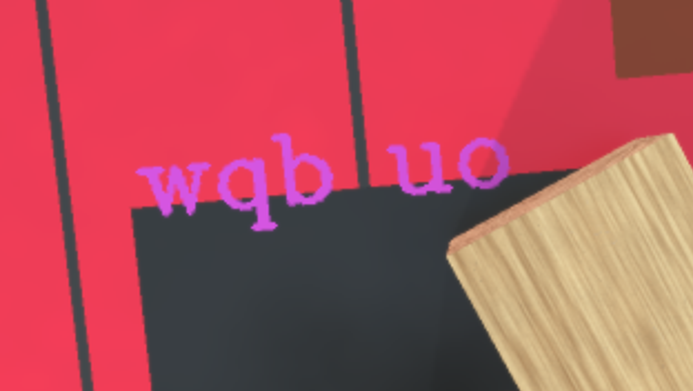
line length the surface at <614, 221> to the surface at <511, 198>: 5 centimeters
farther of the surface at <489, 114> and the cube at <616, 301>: the surface at <489, 114>
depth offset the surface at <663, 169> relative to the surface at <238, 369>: -6 centimeters
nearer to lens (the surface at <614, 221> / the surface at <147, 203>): the surface at <614, 221>
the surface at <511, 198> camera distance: 28 centimeters
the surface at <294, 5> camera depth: 28 centimeters
